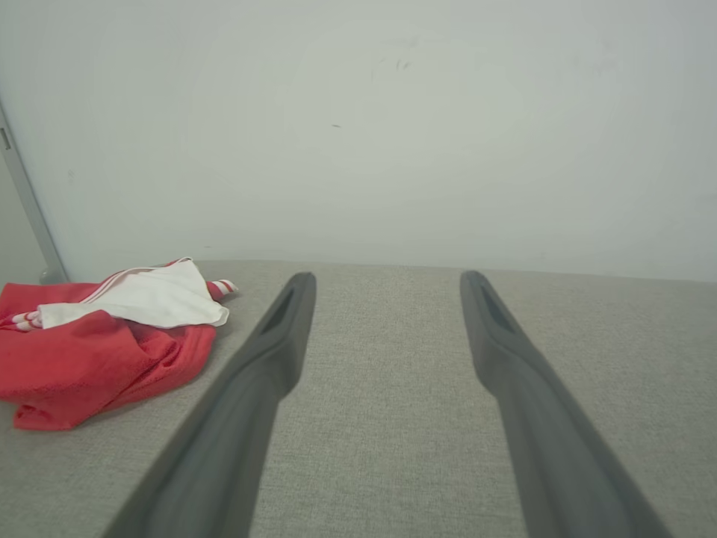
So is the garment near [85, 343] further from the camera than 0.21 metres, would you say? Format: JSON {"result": true}
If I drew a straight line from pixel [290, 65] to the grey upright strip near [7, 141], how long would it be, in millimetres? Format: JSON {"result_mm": 549}
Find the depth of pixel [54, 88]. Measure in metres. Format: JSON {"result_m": 0.646}
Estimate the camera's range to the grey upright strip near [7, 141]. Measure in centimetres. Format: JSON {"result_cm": 68.9}
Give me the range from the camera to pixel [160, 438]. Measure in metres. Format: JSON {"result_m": 0.264}
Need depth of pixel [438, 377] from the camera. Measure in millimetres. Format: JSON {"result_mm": 292}
